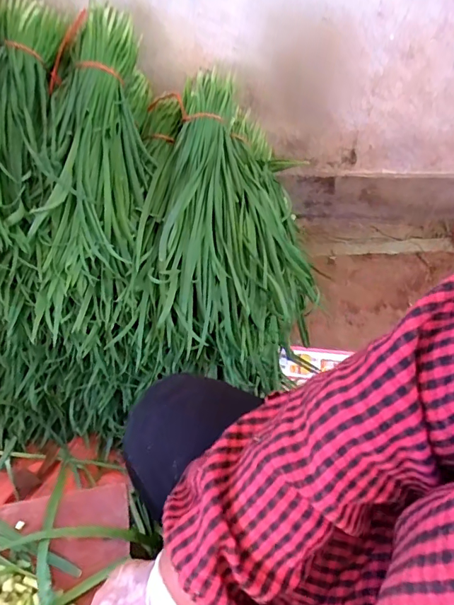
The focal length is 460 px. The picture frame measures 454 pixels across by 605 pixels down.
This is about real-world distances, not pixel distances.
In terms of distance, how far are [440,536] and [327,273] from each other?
96.1cm

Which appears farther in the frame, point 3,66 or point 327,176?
point 327,176

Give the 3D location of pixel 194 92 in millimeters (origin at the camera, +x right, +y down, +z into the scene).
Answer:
(-59, -383, 836)

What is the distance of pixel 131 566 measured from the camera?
375 mm

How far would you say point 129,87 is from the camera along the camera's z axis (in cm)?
83.1

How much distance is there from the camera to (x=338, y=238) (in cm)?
122.8

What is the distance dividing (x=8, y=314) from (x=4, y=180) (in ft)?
0.605

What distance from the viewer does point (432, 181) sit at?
1.209 meters

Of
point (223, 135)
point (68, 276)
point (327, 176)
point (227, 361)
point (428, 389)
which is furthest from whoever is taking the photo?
point (327, 176)

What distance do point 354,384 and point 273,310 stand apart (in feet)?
1.450

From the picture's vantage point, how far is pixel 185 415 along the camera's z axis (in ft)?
1.364

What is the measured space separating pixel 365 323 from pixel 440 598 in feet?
2.816

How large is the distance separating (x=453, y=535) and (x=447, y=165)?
46.00 inches

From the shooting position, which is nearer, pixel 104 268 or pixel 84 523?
pixel 84 523

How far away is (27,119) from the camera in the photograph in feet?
2.201

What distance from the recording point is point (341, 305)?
112.5 centimetres

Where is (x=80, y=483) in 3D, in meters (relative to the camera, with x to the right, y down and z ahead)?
(-0.244, 0.302, 0.766)

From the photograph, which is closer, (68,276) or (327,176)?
(68,276)

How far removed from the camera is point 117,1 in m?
0.890

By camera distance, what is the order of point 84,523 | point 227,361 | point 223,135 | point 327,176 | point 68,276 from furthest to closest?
point 327,176, point 223,135, point 227,361, point 68,276, point 84,523

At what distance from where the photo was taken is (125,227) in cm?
66.7

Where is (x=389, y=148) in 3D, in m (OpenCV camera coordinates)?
(0.403, -0.382, 1.137)

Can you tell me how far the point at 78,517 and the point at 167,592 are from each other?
0.160 m
